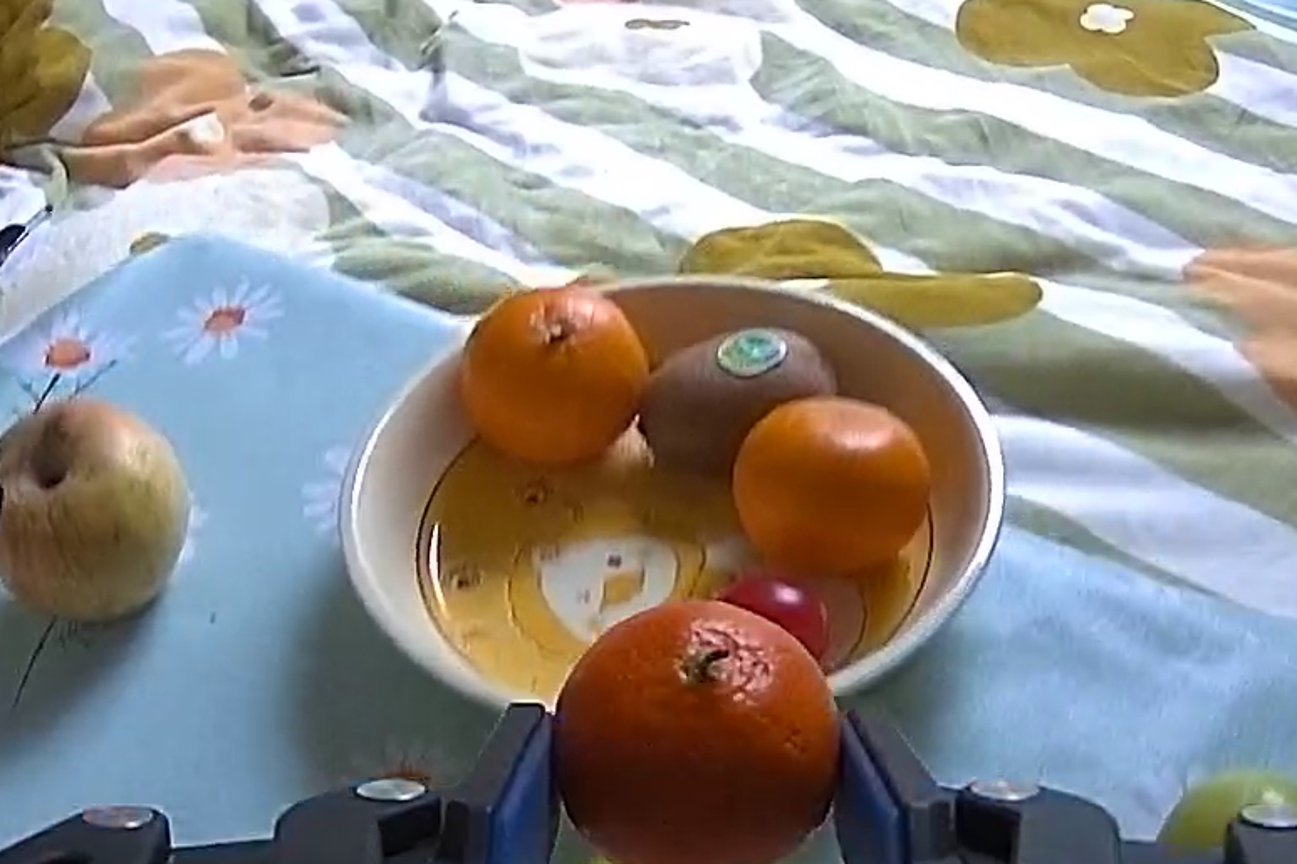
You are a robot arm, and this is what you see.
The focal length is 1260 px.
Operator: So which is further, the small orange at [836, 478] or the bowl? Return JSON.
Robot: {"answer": "bowl"}
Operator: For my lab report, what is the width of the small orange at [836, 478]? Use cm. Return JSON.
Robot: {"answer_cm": 5.7}
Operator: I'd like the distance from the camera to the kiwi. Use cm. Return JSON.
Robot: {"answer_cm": 39.7}
